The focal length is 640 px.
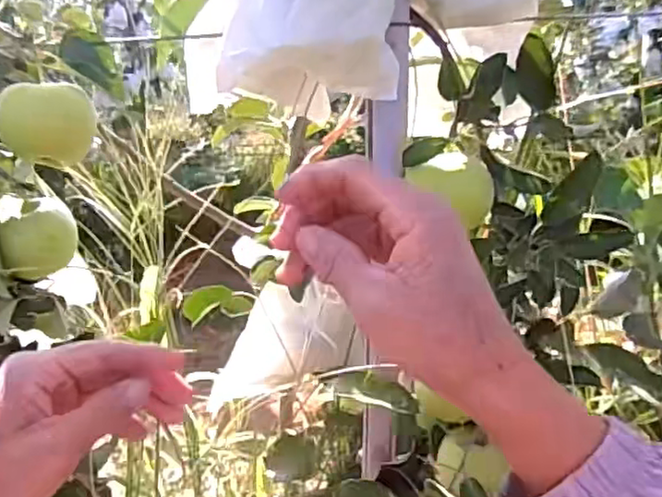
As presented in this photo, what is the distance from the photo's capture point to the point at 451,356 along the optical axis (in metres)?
0.27

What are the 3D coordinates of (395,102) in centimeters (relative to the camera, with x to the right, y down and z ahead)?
(4.5, -10.3, 45.4)

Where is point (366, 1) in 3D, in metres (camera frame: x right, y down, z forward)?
(0.020, -0.144, 0.375)

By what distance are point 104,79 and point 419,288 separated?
29.6cm

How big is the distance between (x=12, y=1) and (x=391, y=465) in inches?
18.23

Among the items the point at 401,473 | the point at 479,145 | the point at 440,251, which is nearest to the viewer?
the point at 440,251

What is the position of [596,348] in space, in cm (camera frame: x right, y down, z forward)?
(20.9, 7.9, 51.7)

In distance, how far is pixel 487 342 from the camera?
0.27m

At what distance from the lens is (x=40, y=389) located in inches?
12.23

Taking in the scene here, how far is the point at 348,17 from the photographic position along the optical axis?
376 mm

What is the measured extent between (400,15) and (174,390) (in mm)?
280

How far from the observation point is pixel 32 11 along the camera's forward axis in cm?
44.1

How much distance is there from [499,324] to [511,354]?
0.043ft

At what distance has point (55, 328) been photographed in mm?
523

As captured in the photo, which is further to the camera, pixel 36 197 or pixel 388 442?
pixel 388 442

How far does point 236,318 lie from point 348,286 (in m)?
0.45

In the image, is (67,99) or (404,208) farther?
(67,99)

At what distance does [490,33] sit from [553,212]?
0.15 meters

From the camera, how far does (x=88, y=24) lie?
474 millimetres

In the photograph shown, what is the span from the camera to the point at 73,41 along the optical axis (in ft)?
1.42

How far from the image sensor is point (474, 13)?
1.427ft

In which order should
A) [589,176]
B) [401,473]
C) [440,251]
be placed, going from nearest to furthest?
[440,251] → [589,176] → [401,473]

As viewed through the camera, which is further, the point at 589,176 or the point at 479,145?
the point at 479,145
